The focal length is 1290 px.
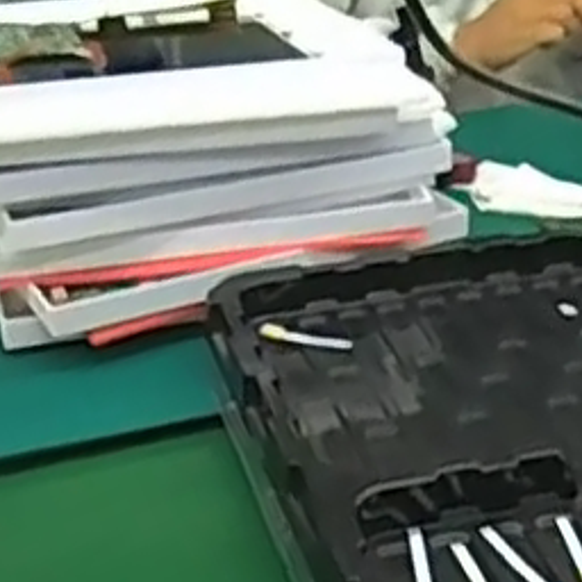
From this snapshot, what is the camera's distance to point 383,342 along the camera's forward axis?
2.494ft

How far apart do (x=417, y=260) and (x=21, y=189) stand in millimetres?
250

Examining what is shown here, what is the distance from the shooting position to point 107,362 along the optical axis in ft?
2.552

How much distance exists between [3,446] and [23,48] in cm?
29.2

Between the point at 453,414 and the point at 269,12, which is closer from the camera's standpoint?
the point at 453,414

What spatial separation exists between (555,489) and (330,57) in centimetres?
35.6

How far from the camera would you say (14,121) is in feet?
2.517

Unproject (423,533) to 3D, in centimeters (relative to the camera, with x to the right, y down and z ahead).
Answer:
(6.0, 11.0, 59.5)

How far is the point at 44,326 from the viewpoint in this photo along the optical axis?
79.4 centimetres

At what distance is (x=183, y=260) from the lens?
83.3 cm

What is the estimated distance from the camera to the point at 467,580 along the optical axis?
1.862ft

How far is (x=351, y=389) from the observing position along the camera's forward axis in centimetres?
71.3

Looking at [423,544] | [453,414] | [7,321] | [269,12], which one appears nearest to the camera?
[423,544]

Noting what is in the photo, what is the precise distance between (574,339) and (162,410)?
9.39 inches

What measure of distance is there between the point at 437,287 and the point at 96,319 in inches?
8.39

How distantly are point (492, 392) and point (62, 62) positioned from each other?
14.12 inches

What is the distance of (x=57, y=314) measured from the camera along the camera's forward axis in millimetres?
795

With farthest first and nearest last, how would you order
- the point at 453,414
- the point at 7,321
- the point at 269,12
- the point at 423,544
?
1. the point at 269,12
2. the point at 7,321
3. the point at 453,414
4. the point at 423,544

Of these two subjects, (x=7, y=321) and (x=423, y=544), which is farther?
(x=7, y=321)

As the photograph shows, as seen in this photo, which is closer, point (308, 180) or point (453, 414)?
point (453, 414)

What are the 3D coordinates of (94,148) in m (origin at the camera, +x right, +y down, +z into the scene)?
(-0.122, -0.088, 0.796)

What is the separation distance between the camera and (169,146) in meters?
0.808

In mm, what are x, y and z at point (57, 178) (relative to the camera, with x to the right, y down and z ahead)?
(-145, -70, 796)
